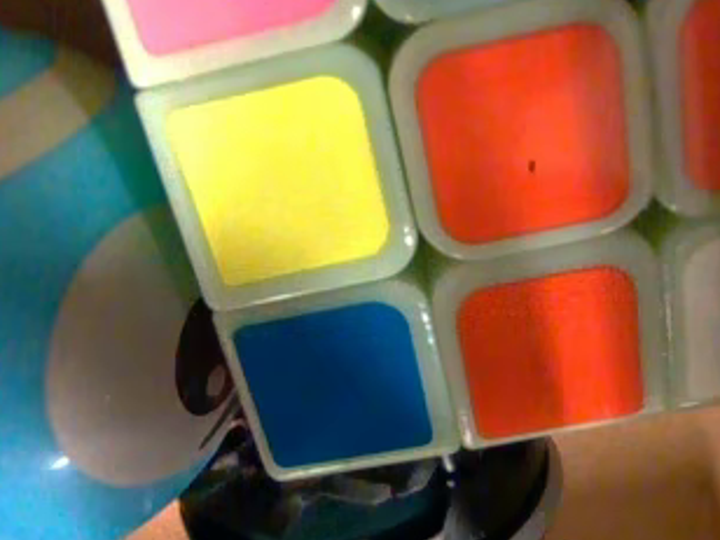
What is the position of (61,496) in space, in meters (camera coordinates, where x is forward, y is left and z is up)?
(0.070, 0.028, -0.021)

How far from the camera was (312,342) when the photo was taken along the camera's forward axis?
2.80 inches

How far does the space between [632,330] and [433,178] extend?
23 millimetres

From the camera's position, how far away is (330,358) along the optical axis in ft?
0.235

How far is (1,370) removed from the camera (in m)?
0.067

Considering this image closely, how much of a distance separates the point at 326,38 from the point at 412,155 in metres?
0.012

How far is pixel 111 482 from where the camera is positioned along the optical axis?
7.3 cm

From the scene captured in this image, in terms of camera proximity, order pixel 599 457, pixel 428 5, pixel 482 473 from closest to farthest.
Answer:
pixel 428 5, pixel 482 473, pixel 599 457

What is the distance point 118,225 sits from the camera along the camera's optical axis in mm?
72

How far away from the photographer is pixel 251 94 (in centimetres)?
6.2

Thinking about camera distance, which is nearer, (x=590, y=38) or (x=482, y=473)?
(x=590, y=38)

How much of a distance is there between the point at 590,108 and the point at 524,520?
61mm

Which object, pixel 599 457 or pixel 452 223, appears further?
pixel 599 457

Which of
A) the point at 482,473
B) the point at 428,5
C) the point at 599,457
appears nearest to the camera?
the point at 428,5

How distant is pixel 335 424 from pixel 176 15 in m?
0.040

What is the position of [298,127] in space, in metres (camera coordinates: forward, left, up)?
(0.063, 0.005, 0.012)

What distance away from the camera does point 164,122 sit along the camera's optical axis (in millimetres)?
63

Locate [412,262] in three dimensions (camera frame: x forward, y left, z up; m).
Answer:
(0.067, -0.005, 0.001)

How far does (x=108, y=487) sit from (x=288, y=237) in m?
0.030

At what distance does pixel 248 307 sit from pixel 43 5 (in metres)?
0.072

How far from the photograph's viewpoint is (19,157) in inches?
2.69

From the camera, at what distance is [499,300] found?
6.8 centimetres

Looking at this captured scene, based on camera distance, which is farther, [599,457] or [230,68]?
[599,457]
